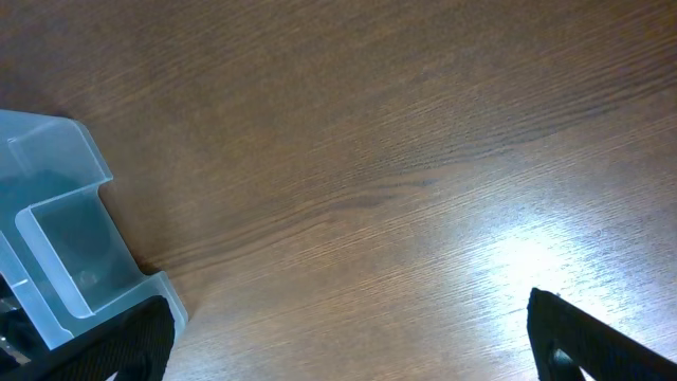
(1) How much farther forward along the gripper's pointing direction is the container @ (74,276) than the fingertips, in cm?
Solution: 13.9 cm
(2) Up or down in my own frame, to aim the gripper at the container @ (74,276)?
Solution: down
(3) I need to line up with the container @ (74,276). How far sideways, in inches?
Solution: 8.0 in to the left
